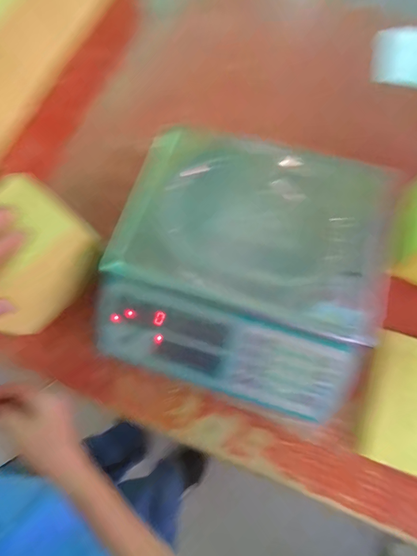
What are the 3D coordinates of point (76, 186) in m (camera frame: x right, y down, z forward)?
(-0.237, -0.164, 0.572)

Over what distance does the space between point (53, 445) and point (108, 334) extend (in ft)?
0.428

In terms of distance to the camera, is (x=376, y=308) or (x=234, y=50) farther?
(x=234, y=50)

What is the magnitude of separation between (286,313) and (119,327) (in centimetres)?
20.3

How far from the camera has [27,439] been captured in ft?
1.081

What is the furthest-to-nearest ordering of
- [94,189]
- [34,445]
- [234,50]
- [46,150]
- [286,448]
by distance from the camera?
[234,50]
[94,189]
[46,150]
[286,448]
[34,445]

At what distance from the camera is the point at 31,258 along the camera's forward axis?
1.165ft

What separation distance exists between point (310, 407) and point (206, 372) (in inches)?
5.03

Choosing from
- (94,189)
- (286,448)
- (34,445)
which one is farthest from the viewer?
(94,189)

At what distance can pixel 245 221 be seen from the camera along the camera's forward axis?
376mm

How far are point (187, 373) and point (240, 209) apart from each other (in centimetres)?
21.0

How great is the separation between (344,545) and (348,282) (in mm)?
1220

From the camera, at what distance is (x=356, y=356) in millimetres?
339

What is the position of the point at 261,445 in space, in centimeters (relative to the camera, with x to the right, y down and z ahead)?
(6.5, 20.6, 38.3)

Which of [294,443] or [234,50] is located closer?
[294,443]

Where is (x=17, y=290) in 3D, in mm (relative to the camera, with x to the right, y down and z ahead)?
(-216, 15, 359)

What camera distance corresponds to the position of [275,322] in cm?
34.8

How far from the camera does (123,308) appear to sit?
39.0 cm

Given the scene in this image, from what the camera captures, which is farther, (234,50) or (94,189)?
(234,50)

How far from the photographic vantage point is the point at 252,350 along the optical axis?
36.3 centimetres

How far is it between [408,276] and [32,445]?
0.510 metres

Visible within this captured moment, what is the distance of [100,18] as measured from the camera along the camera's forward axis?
673 millimetres

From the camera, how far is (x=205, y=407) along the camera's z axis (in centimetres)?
40.2
